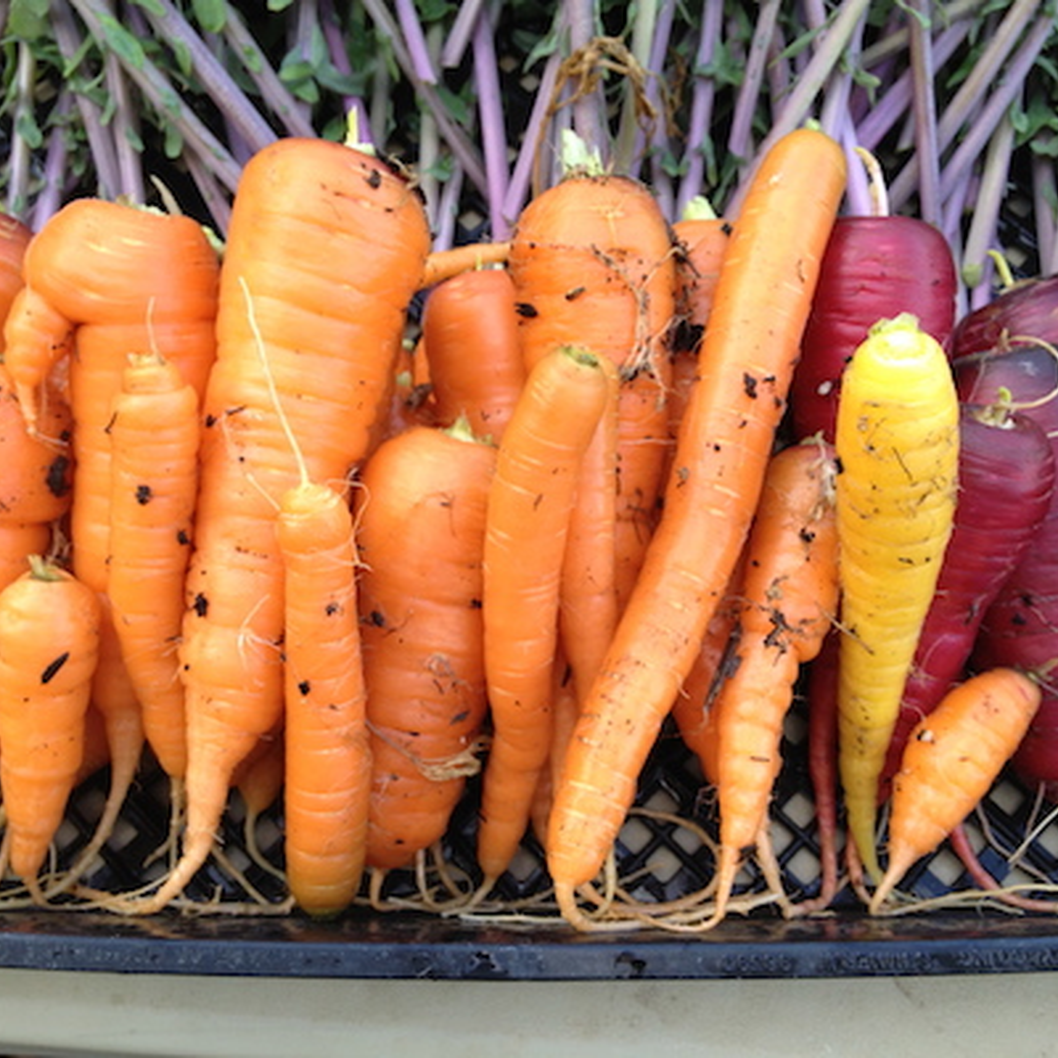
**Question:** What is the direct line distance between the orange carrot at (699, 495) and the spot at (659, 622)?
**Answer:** 3.5 cm.

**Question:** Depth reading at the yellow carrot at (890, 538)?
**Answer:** 32.2 cm.

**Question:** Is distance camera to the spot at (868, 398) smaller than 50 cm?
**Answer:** Yes.

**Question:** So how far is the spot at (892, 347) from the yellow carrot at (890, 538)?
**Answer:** 4.9 cm.

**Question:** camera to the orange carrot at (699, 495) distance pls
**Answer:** 33.8 cm.

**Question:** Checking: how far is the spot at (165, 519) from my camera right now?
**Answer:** 33.2 cm.

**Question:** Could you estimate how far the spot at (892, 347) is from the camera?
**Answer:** 30.2 cm.

